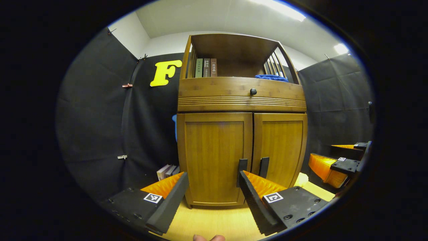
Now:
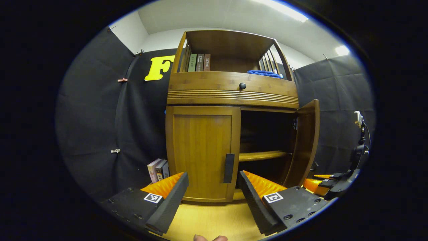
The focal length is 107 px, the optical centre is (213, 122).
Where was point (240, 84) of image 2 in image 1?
[251, 90]
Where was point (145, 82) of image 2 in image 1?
[150, 88]
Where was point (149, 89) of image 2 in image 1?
[156, 94]
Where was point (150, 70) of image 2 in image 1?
[156, 75]
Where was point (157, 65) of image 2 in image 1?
[162, 70]
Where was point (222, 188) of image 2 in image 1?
[234, 193]
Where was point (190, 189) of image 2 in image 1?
[201, 195]
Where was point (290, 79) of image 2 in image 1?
[297, 82]
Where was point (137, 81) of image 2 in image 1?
[142, 87]
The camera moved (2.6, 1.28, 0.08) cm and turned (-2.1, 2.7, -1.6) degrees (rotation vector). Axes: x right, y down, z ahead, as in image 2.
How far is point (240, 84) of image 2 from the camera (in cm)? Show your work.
In image 1: (251, 90)
Lens distortion: too large to triangulate
Depth ≈ 35.9 cm
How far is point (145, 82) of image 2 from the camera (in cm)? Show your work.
In image 1: (150, 88)
Lens distortion: too large to triangulate
Depth ≈ 76.7 cm
